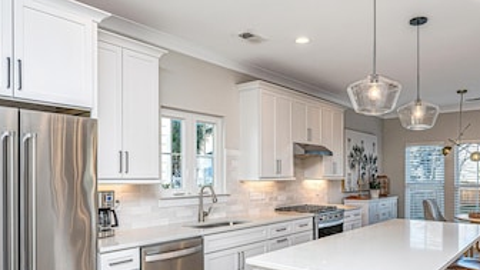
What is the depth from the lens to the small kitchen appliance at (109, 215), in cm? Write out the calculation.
Edge pixels: (107, 190), (108, 235)
Actual size across the line of sight ≈ 36.3 cm
Size in pixels = sqrt((108 - 107)^2 + (235 - 190)^2) = 45 px
Focal length ≈ 400 px
Depth = focal length * actual size / size in pixels = 400 * 36.3 / 45 = 322.7 cm
